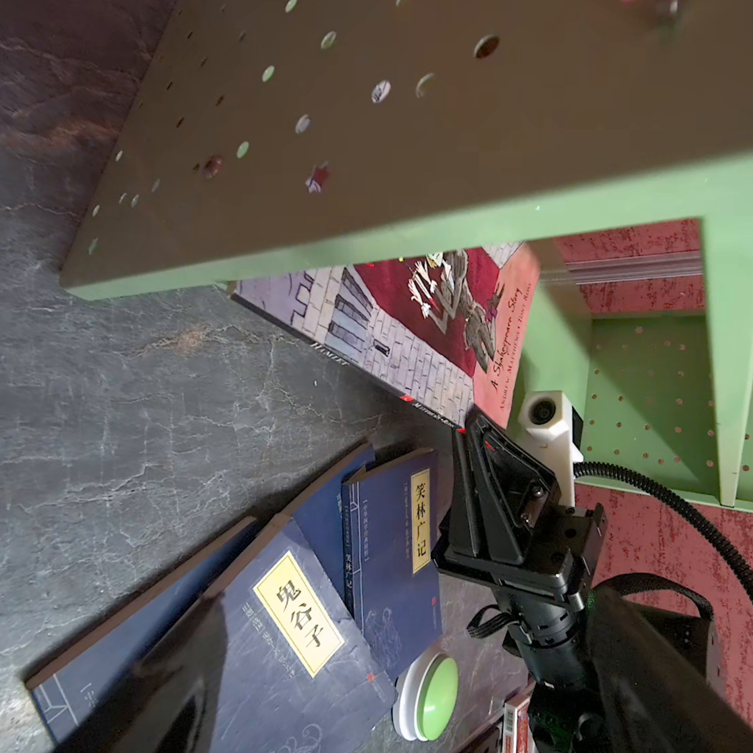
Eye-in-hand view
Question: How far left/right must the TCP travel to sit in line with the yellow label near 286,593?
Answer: 82 millimeters to the left, more or less.

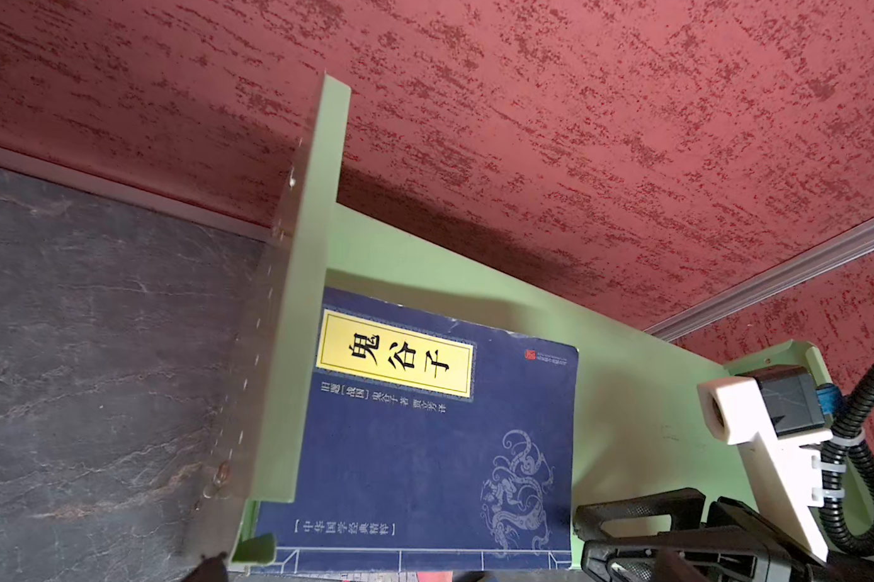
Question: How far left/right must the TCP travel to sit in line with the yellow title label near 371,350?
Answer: 38 millimeters to the left, more or less.

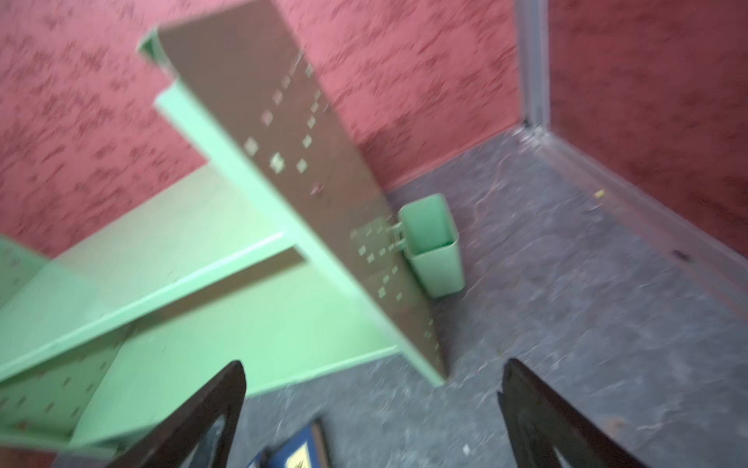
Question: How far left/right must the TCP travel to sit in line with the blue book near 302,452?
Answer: 82 millimeters to the left, more or less.

